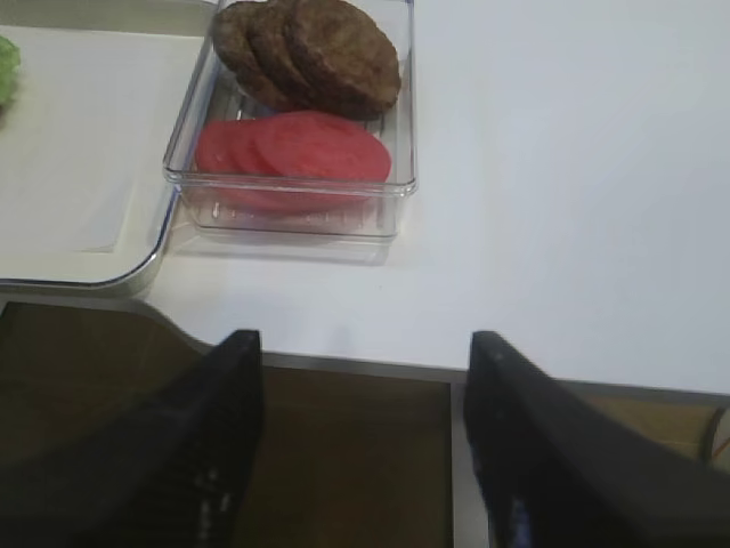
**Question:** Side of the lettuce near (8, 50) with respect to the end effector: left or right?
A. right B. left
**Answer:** B

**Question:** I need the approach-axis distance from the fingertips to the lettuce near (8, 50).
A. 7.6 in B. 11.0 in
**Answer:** B

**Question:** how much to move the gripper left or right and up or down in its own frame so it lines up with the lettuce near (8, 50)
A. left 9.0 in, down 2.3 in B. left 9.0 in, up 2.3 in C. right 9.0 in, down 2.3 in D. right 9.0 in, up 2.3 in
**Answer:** B

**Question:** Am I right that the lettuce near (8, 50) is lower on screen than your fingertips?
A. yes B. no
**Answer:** B

